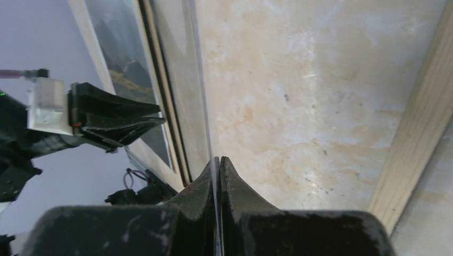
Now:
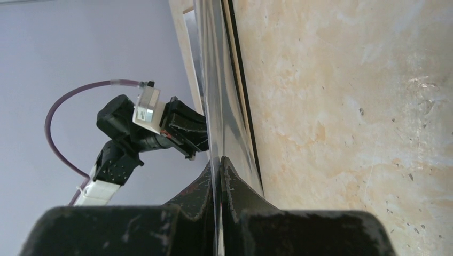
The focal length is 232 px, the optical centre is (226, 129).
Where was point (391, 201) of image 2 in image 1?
[309, 172]
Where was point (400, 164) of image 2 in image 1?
[317, 142]
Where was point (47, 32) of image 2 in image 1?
out of view
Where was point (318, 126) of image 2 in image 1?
[246, 108]
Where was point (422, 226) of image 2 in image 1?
[331, 189]
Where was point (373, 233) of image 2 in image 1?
on the gripper
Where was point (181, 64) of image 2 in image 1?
[75, 28]
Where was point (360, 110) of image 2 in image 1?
[285, 95]
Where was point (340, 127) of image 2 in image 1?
[266, 110]
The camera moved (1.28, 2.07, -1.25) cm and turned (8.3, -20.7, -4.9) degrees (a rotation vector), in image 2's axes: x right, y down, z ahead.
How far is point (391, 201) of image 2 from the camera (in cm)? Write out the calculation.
Same point in image 1: (309, 172)
Lens distortion: small
Corrected for the turn = (309, 172) rotated by (-8.3, 20.7, 4.9) degrees = (424, 237)
Shift in y = 237 − 201 = 36 px
Pixels from centre = 237 − 129 = 108 px
Depth = (focal length × move down − pixels from centre × move ahead) / shift = (232 × 2.07 − 108 × (-1.25)) / 36 = (480.24 − (-135)) / 36 = 615.24 / 36 = 17.1 cm
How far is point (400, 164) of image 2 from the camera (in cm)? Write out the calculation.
Same point in image 1: (317, 142)
Lens distortion: small
Corrected for the turn = (317, 142) rotated by (-8.3, 20.7, 4.9) degrees = (436, 199)
Shift in x = 436 − 400 = 36 px
Pixels from centre = 436 − 226 = 210 px
Depth = (focal length × move right − pixels from centre × move ahead) / shift = (232 × 1.28 − 210 × (-1.25)) / 36 = (296.96 − (-262.5)) / 36 = 559.46 / 36 = 15.5 cm
